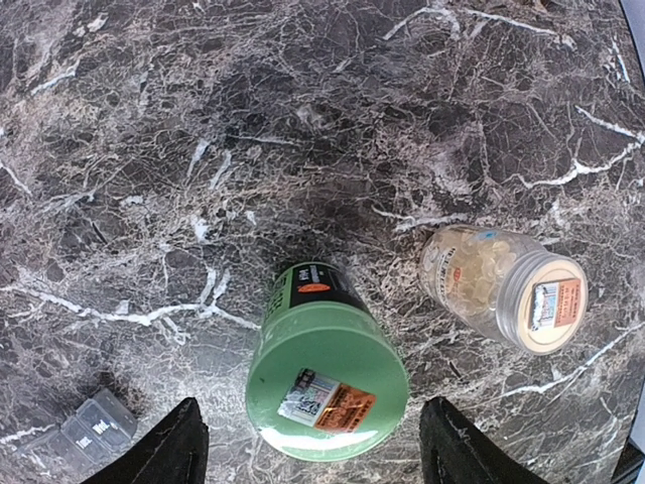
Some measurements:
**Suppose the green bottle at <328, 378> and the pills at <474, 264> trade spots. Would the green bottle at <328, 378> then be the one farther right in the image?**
Yes

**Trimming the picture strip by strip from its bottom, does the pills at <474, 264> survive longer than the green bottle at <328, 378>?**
Yes

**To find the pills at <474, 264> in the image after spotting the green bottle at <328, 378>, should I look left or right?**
Right

